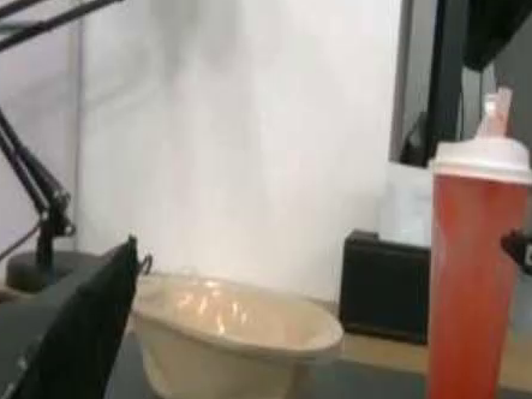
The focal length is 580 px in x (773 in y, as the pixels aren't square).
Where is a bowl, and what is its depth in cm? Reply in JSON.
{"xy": [234, 347], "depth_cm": 42.7}
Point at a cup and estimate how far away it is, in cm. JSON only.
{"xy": [476, 307], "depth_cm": 46.6}
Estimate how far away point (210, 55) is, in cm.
94.6
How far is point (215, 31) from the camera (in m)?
0.941
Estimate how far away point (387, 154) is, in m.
0.908
